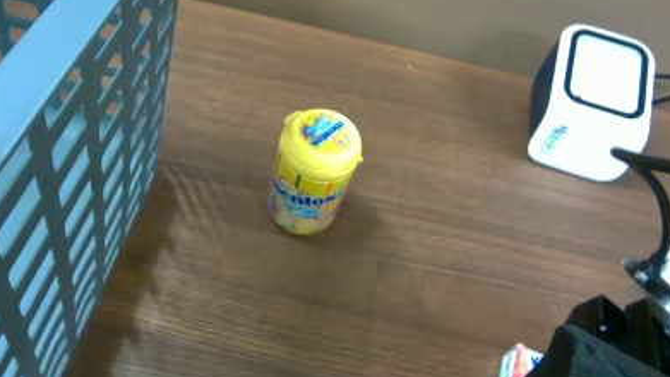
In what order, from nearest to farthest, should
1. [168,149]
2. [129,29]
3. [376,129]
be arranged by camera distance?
[129,29], [168,149], [376,129]

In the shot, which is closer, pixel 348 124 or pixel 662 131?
pixel 348 124

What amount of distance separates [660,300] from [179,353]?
30.2 cm

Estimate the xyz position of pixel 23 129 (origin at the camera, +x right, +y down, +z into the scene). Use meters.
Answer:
(-0.067, -0.013, 0.112)

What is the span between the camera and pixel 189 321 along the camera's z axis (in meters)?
0.376

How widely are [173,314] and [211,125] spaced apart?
0.599 ft

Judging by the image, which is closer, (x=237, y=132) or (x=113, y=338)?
(x=113, y=338)

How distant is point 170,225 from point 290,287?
0.103 meters

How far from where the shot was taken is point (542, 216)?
0.510 m

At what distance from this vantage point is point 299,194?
39.6 centimetres

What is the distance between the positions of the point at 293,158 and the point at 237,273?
3.89 inches

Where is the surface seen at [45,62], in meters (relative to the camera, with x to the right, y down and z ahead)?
(-0.070, -0.030, 0.125)

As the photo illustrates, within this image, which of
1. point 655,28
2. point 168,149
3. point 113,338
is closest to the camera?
point 113,338

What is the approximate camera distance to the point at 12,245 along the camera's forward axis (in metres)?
0.166

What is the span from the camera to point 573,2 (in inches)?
22.86

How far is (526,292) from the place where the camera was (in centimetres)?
45.7

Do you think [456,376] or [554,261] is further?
[554,261]

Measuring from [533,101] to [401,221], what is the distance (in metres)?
0.207

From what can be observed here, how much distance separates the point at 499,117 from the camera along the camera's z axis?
0.581 metres

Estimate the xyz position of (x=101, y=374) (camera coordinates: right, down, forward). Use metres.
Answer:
(-0.148, 0.118, 0.341)

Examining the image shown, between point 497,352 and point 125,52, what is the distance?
0.331 meters

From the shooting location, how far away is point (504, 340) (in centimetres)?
42.5

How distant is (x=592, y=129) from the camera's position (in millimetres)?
513
